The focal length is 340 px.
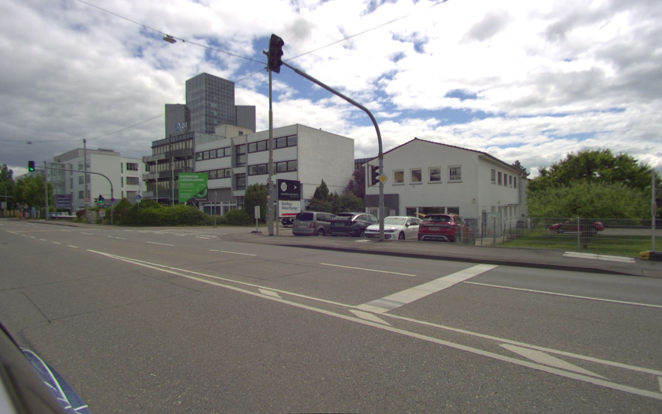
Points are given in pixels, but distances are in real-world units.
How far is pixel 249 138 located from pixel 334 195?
56.6 feet

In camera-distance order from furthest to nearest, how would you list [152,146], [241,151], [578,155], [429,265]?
[152,146] > [241,151] > [578,155] > [429,265]

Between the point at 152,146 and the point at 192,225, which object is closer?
the point at 192,225

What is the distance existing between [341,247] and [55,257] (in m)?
9.83

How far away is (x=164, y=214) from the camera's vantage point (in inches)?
1329

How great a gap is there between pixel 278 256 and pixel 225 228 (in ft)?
78.3

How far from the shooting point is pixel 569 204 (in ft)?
49.3

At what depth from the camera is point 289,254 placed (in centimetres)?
1254

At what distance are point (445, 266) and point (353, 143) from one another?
51883 millimetres

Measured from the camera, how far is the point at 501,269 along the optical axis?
911cm

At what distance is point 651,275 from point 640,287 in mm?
1869

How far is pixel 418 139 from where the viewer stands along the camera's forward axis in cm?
3142

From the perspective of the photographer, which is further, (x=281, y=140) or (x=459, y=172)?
(x=281, y=140)

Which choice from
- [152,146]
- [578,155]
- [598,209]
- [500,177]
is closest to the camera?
[598,209]

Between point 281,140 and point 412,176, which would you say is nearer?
point 412,176

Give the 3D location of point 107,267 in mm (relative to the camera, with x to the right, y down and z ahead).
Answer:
(-5849, 1600, 9199)

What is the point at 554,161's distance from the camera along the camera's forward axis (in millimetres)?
27470

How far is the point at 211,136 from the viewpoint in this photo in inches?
2642

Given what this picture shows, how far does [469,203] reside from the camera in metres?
28.8

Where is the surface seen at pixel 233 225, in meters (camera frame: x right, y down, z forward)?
(-9.82, 2.00, 36.52)

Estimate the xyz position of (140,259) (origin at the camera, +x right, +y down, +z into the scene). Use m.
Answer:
(-5.82, 1.63, 10.79)

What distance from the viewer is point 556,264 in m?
9.06

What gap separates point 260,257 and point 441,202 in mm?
22543
